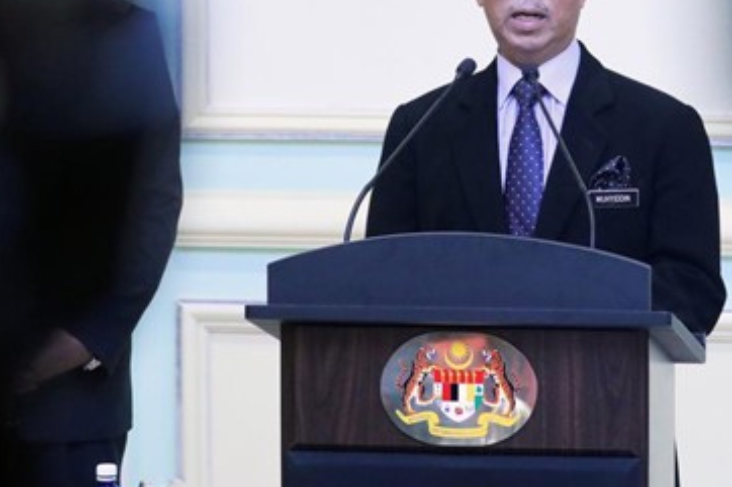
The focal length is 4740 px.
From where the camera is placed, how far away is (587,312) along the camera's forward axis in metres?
5.16

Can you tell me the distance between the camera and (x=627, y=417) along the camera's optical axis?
5.27 meters

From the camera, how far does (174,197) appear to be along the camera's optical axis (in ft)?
17.1

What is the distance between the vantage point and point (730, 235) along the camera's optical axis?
914cm

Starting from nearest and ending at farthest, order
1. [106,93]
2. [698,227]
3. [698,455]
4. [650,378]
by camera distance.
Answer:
[106,93], [650,378], [698,227], [698,455]

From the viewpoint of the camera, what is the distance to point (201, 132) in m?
9.35

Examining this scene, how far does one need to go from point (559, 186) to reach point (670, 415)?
53 cm

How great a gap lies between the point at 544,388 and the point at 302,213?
3.99m

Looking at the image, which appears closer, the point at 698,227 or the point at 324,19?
the point at 698,227

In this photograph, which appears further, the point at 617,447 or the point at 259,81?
the point at 259,81

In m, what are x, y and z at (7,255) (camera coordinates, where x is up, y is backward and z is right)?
(0.00, -0.44, -0.03)

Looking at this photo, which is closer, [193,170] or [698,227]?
[698,227]

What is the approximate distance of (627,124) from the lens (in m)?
6.28

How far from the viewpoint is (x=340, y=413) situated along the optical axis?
5.42 meters

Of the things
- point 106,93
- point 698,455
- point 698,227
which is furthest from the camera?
point 698,455

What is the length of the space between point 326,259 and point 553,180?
83 centimetres

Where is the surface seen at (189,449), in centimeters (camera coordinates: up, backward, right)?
(-40, -929, -35)

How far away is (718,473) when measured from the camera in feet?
30.0

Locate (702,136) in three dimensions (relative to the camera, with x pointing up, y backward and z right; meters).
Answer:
(0.14, -6.32, 0.45)

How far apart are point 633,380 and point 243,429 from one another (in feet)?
13.3

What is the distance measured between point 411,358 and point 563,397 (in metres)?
0.19

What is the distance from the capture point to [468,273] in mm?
5287

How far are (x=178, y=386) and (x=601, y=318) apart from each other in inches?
167
